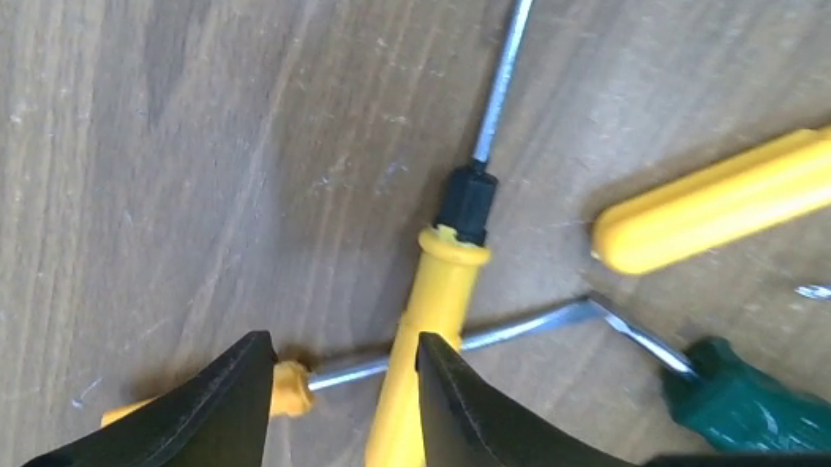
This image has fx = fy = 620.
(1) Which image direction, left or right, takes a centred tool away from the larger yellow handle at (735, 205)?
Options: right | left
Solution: left
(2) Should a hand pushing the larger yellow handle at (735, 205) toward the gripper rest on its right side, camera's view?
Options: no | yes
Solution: yes
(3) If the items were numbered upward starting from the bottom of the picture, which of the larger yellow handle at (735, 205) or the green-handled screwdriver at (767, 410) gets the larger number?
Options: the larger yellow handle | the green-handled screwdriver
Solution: the larger yellow handle
